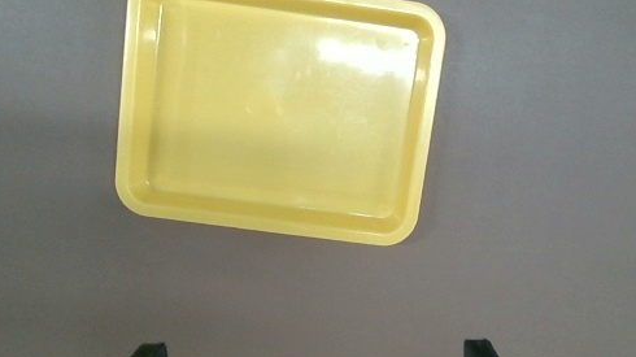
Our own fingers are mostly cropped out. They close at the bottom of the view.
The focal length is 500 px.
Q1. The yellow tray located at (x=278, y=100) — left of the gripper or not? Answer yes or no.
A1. yes

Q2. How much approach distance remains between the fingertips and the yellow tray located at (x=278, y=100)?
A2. about 40.8 cm

